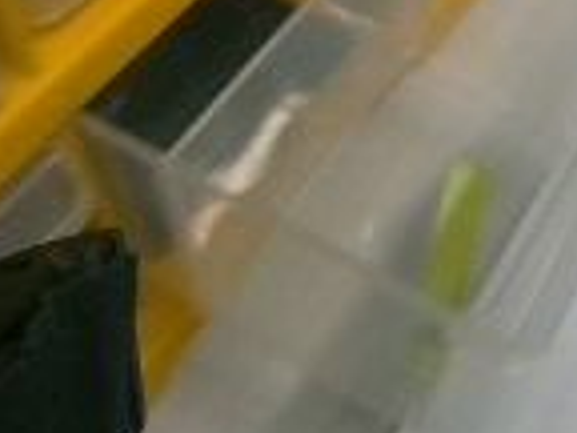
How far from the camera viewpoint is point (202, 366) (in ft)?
0.847

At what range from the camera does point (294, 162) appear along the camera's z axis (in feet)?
0.802

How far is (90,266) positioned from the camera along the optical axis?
3.31 inches

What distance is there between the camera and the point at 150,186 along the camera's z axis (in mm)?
178

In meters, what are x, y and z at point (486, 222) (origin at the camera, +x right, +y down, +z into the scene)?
(0.064, 0.002, 0.276)

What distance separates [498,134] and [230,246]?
0.142m

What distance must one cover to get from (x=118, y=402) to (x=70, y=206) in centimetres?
9.2

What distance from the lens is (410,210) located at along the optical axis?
0.280 m

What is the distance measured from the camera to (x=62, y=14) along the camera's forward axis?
16.2 centimetres

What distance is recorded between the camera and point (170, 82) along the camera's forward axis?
198 millimetres

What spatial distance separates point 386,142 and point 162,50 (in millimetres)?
115

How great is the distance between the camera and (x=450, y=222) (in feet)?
0.793

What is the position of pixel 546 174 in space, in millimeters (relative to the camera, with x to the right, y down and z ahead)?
(87, -14, 283)

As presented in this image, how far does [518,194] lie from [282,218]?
14.4 centimetres

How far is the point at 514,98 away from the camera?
0.290 meters

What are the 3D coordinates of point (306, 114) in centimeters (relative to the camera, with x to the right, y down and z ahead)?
(0.6, -2.6, 22.9)
